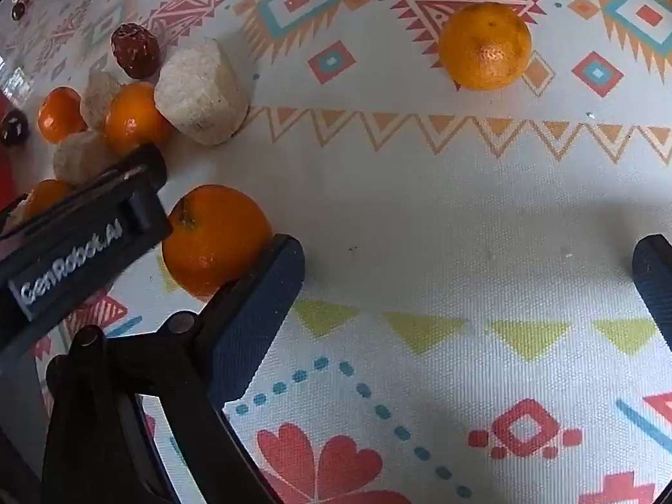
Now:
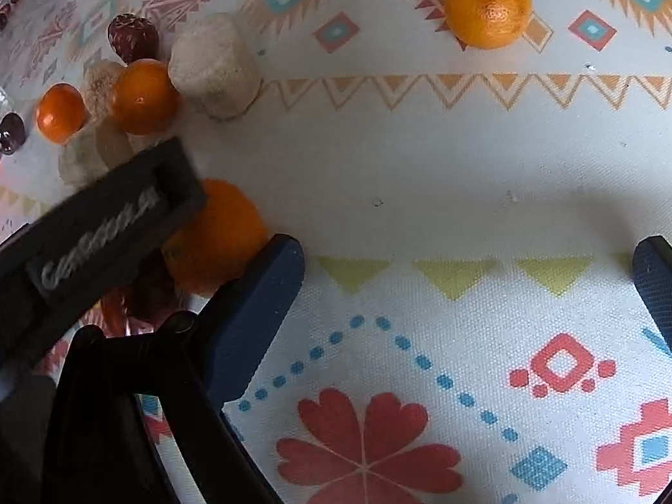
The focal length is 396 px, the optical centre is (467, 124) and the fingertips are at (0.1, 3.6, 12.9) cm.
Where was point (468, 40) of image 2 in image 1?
[461, 80]
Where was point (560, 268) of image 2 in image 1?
[533, 333]
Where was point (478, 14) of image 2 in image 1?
[471, 55]
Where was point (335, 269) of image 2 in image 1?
[305, 310]
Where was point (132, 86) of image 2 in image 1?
[121, 108]
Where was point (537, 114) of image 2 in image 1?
[529, 164]
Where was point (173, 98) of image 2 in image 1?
[160, 120]
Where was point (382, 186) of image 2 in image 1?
[359, 231]
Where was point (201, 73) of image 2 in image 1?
[183, 101]
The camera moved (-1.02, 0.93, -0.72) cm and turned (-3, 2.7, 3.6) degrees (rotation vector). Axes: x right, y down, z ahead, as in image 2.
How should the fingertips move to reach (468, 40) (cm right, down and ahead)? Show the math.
In image 1: (461, 80)
Lens distortion: small
Corrected for the turn = (461, 80) rotated by (3, -2.7, -3.6) degrees = (439, 60)
Disparity in x = 439 - 468 = -29 px
Pixels from centre = 439 - 467 = -28 px
Depth = (focal length * move right - pixels from centre * move ahead) / disparity = (396 * (-1.02) - (-28) * (-0.72)) / (-29) = (-403.92 - 20.16) / (-29) = -424.08 / (-29) = 14.6 cm
Right of the camera = (x - centre x) * depth / focal length = (468 - 467) * 14.6 / 396 = 0.0 cm
Down from the camera = (y - centre y) * depth / focal length = (40 - 124) * 14.6 / 396 = -3.1 cm
Offset = (right, down, depth) - fingertips = (0.0, -3.1, 14.6) - (0.1, 3.6, 12.9) = (-0.1, -6.7, 1.7) cm
If I closed now, would that point be between the fingertips? no
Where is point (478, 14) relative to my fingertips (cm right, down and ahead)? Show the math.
In image 1: (471, 55)
Lens distortion: small
Corrected for the turn = (471, 55) rotated by (3, -2.7, -3.6) degrees = (447, 34)
Disparity in x = 447 - 478 = -31 px
Pixels from centre = 447 - 467 = -20 px
Depth = (focal length * move right - pixels from centre * move ahead) / disparity = (396 * (-1.02) - (-20) * (-0.72)) / (-31) = (-403.92 - 14.4) / (-31) = -418.32 / (-31) = 13.5 cm
Right of the camera ≈ 0.4 cm
Down from the camera ≈ -3.9 cm
Offset = (right, down, depth) - fingertips = (0.4, -3.9, 13.5) - (0.1, 3.6, 12.9) = (0.3, -7.5, 0.6) cm
If I closed now, would that point be between the fingertips? no
